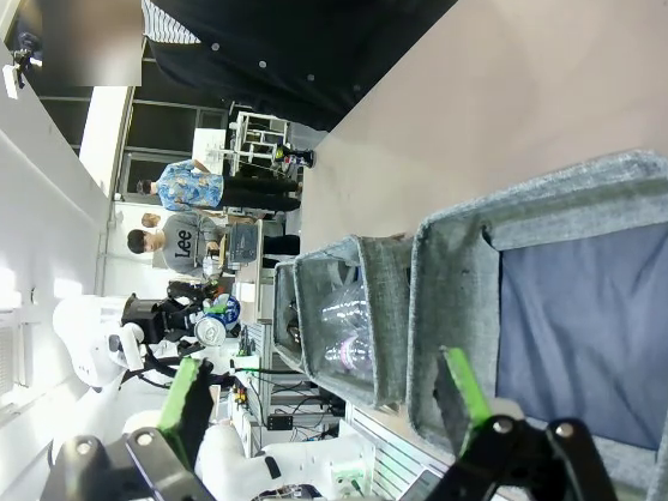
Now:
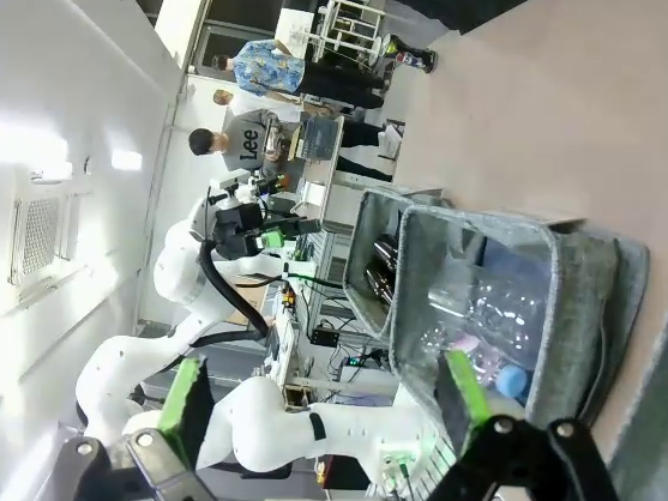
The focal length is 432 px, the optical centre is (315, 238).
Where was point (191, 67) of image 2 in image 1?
[117, 195]
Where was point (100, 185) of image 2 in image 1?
[46, 314]
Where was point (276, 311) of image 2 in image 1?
[231, 411]
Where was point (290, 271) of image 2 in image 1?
[236, 366]
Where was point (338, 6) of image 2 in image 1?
[247, 120]
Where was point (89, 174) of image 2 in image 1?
[36, 303]
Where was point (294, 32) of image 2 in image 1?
[209, 150]
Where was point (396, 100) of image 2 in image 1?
[310, 199]
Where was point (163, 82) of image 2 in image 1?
[93, 211]
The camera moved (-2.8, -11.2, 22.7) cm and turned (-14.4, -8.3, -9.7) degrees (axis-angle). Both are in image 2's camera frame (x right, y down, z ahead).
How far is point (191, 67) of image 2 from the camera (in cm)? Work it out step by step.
Same point in image 1: (117, 195)
Lens distortion: too large to triangulate
Estimated depth ≈ 507.2 cm
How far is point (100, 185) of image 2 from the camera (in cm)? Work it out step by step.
Same point in image 1: (46, 314)
Lens distortion: too large to triangulate
Estimated depth ≈ 362.7 cm
